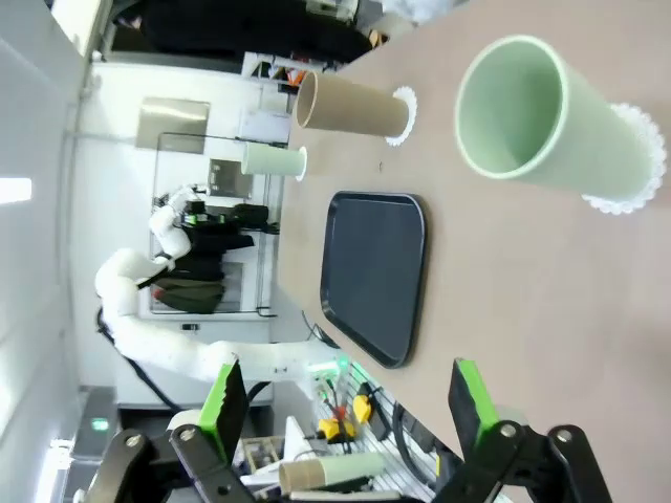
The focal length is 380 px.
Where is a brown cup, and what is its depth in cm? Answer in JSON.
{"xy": [331, 104], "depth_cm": 49.1}
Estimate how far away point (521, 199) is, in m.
0.361
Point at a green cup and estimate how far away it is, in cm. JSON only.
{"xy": [532, 123], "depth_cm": 24.5}
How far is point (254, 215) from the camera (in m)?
4.053
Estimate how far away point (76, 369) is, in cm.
362.3
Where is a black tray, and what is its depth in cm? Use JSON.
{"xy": [375, 231], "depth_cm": 63.7}
